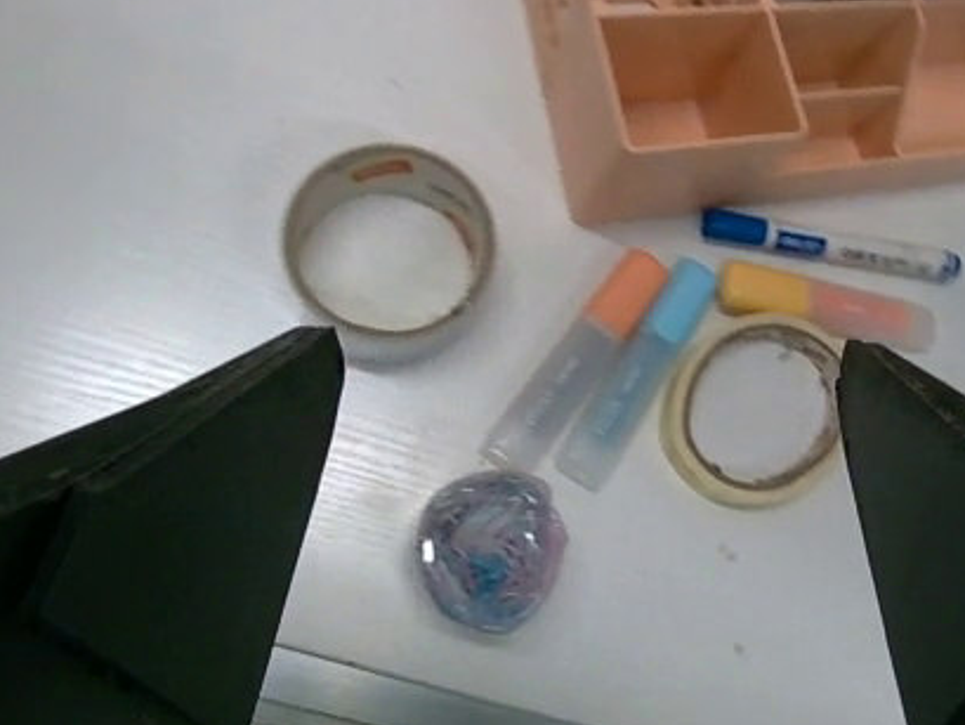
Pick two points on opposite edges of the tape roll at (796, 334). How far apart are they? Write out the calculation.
Physical size ~ 8.7 cm
Edges: (750, 317), (750, 506)
Size in the image = 506 - 317 = 189 px
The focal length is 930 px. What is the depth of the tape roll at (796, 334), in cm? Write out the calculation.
Depth = focal length * physical size / size in the image = 930 * 8.7 / 189 = 42.8 cm
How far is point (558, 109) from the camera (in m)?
0.44
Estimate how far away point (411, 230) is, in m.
0.42
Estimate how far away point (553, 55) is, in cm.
44.3
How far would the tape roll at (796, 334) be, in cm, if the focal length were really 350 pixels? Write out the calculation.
Depth = focal length * physical size / size in the image = 350 * 8.7 / 189 = 16.1 cm
